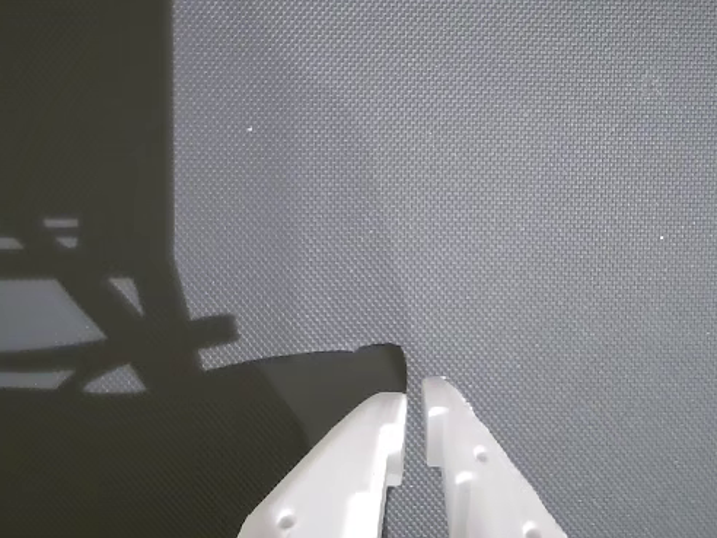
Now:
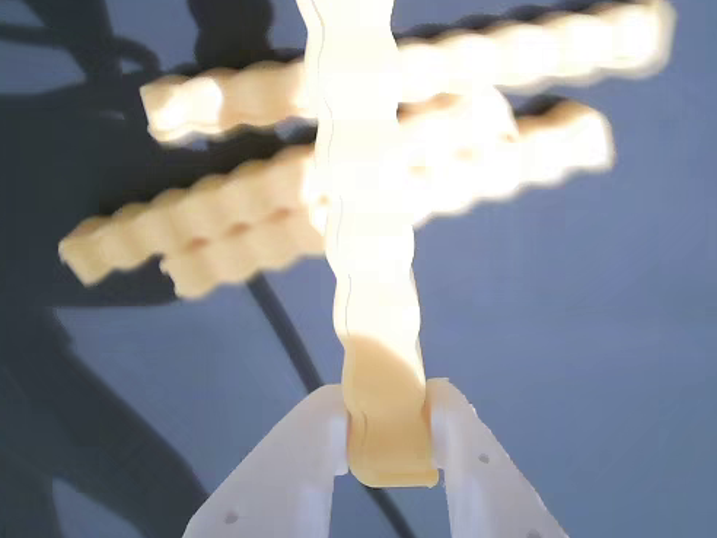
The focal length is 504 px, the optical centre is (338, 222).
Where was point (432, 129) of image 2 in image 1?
out of view
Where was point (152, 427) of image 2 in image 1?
out of view
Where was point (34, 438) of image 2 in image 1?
out of view
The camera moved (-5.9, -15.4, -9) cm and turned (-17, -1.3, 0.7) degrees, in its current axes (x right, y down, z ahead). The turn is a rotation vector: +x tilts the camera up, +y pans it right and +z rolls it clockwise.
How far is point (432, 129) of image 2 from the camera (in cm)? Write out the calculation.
Same point in image 1: out of view, so can't triangulate
Depth ≈ 10.6 cm
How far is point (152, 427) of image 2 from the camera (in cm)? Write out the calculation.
Same point in image 1: out of view, so can't triangulate
Depth ≈ 15.0 cm
